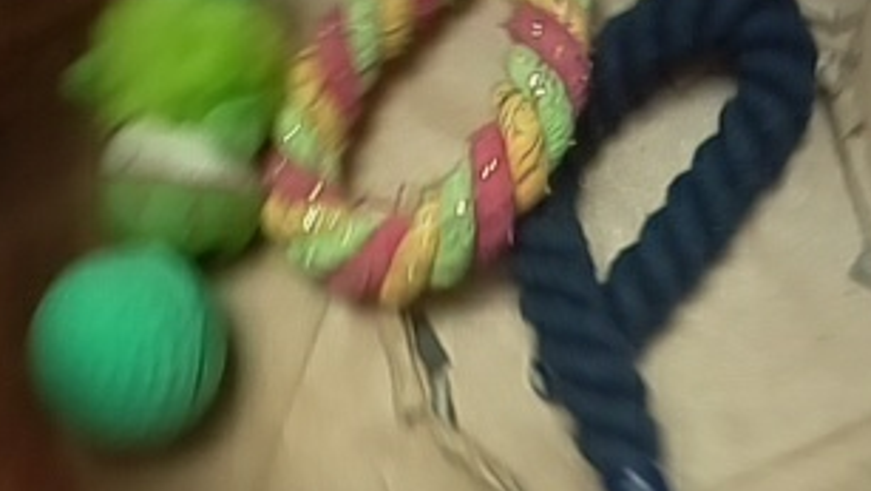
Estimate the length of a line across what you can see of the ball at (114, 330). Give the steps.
Real size ≈ 4.1 cm
Endpoints: (60, 276), (201, 417)
Size in the image = √((201 − 60)² + (417 − 276)²) = 199 px
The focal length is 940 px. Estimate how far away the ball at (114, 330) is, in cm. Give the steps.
Distance from the camera = focal length × real size ÷ size in the image = 940 × 4.1 ÷ 199 = 19.4 cm
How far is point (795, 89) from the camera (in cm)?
19.6
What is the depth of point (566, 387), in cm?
20.1
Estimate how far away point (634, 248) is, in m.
0.203
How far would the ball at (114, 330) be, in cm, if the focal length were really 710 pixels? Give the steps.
Distance from the camera = focal length × real size ÷ size in the image = 710 × 4.1 ÷ 199 = 14.6 cm
